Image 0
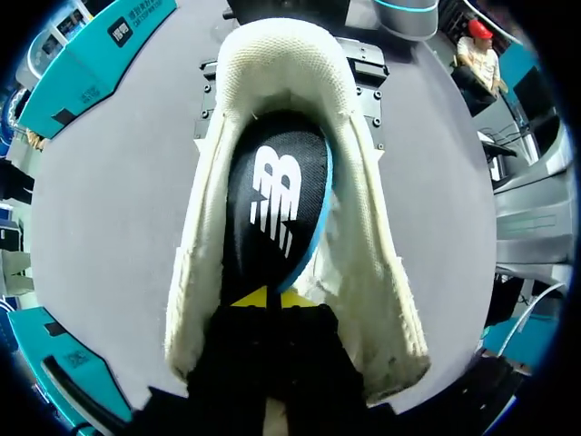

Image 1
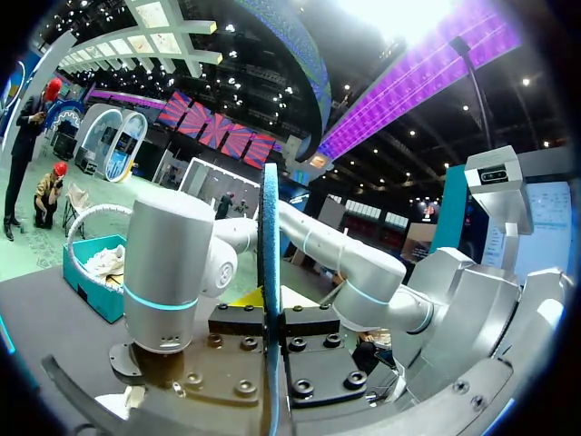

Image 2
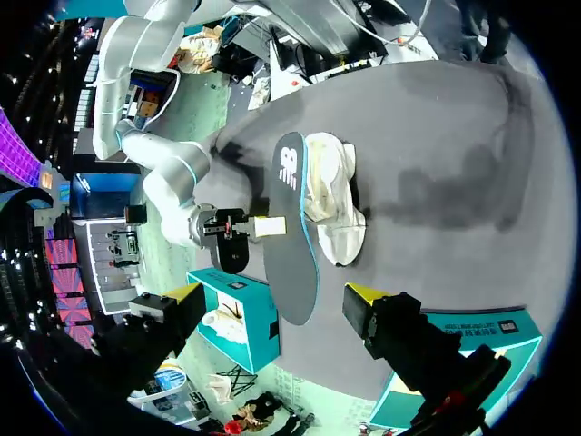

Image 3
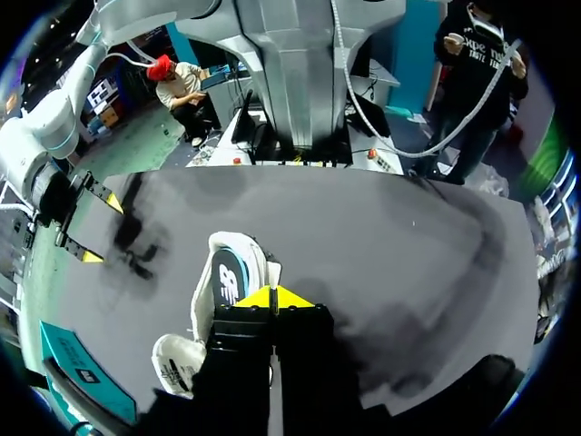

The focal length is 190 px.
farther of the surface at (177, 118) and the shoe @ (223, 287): the surface at (177, 118)
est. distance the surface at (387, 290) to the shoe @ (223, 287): 24 centimetres
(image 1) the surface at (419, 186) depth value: 603 centimetres
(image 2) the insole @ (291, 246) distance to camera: 24 centimetres
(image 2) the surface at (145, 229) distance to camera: 456 centimetres
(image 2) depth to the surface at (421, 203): 32 centimetres
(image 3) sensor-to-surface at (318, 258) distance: 30 centimetres
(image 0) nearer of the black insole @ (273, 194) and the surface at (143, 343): the black insole @ (273, 194)
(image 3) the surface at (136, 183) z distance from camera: 48 centimetres
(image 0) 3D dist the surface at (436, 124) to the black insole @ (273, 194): 24 centimetres
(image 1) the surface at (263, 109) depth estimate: 624 centimetres
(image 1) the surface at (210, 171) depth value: 678 centimetres
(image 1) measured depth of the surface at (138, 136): 468 centimetres
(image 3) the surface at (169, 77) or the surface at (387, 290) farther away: the surface at (169, 77)
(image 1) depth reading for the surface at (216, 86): 543 centimetres
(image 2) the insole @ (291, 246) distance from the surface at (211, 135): 77 centimetres
